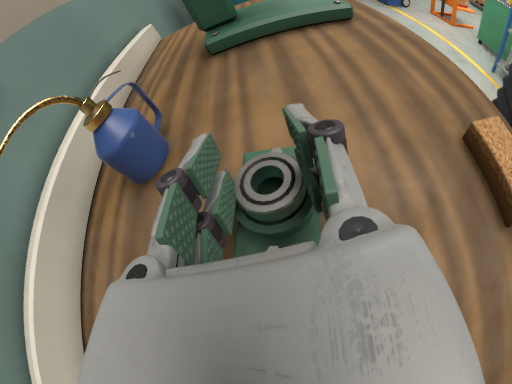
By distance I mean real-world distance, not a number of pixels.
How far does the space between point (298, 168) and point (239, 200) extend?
0.153 feet

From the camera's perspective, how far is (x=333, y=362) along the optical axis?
0.066 feet

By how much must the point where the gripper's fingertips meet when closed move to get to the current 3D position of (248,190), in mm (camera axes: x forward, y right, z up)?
(20, -7, -16)

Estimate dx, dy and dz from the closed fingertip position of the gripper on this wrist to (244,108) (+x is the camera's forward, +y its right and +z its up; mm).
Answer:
(128, -16, 90)

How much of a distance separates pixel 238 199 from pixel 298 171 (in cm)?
4.6

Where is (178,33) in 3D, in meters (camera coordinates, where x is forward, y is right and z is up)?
(0.592, -0.287, 0.587)

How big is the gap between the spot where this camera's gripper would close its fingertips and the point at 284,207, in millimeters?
32

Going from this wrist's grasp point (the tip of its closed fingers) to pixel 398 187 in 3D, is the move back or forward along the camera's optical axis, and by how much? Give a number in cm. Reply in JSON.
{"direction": "forward", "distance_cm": 2.8}

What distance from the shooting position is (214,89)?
30.1cm

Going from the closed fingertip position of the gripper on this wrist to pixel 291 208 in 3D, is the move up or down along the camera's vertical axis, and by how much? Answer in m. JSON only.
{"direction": "down", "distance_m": 0.028}

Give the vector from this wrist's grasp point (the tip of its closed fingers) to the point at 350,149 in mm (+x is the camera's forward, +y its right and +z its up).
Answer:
(58, 89, 24)

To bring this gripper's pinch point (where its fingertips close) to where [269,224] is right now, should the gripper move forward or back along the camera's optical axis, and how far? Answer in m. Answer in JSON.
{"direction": "forward", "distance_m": 0.039}

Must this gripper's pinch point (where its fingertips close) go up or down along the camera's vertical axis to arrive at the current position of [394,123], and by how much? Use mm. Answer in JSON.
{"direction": "up", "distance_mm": 56}

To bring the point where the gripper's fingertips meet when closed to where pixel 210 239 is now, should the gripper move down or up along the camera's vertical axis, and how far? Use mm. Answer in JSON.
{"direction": "down", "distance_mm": 40}

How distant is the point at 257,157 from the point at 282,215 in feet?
0.164

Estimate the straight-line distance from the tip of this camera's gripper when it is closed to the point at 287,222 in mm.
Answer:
46

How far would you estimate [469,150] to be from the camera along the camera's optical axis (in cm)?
13.8

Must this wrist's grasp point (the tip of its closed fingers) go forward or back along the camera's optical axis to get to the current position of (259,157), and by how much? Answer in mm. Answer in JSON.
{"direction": "forward", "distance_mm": 33}

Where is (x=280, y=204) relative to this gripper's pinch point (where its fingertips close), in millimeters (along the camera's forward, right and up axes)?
(7, 14, -25)

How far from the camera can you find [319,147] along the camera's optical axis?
7.0 cm
